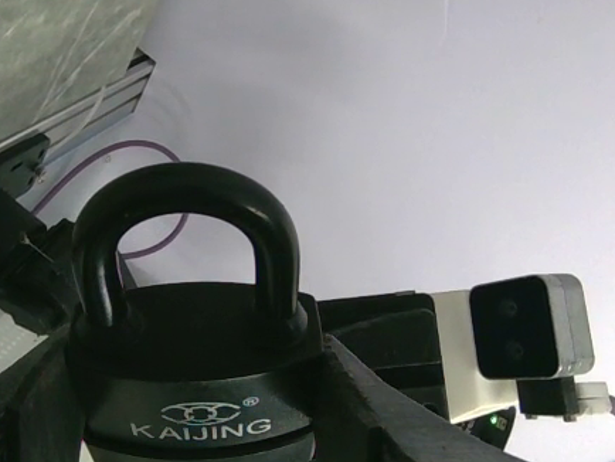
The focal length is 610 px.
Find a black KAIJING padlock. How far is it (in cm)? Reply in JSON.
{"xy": [194, 353], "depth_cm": 11.8}
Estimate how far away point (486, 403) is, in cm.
27.1
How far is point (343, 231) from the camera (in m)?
0.699
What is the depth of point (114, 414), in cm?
12.0
